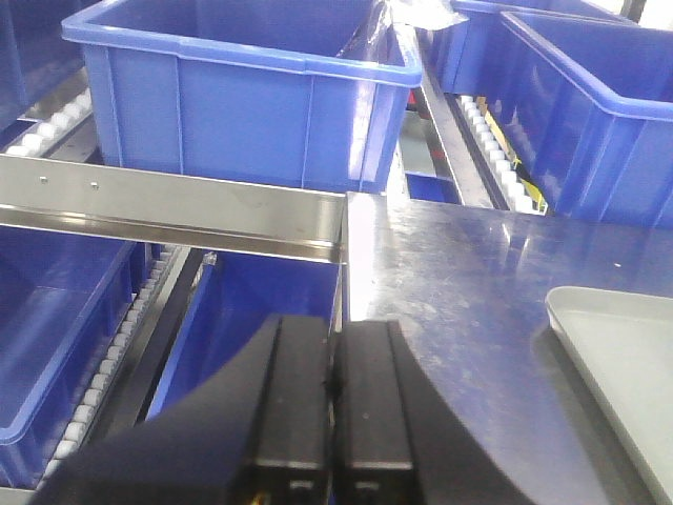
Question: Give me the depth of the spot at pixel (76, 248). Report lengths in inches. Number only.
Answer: 46.7

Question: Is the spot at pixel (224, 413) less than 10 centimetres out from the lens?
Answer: yes

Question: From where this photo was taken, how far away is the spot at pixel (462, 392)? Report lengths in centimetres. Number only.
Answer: 32.0

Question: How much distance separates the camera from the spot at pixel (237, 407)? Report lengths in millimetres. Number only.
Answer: 79

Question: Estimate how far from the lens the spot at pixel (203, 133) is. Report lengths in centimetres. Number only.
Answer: 55.4

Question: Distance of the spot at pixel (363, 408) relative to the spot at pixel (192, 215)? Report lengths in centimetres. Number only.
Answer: 55.3

